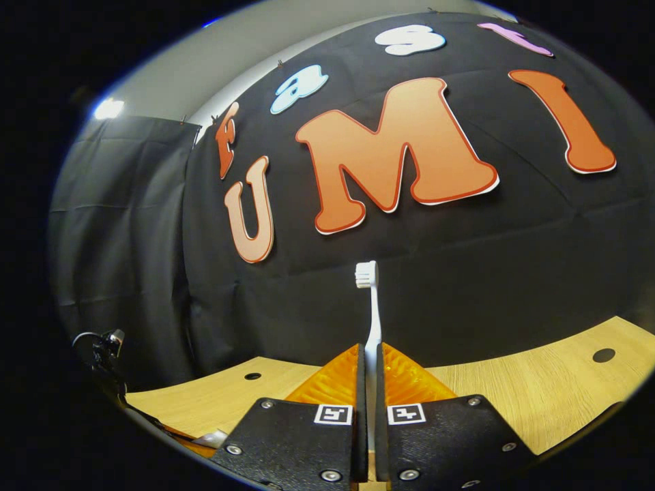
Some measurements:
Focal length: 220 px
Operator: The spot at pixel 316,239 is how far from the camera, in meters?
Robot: The depth is 0.451 meters.
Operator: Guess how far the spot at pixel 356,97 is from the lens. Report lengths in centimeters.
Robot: Depth: 36.7 centimeters.
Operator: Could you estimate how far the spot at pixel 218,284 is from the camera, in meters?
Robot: 0.691 meters, roughly.
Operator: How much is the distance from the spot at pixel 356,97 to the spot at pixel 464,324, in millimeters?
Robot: About 559 millimeters, straight-line.
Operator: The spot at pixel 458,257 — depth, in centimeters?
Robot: The camera is 30.0 centimeters from the spot at pixel 458,257.
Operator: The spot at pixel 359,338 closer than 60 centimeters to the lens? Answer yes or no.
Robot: yes
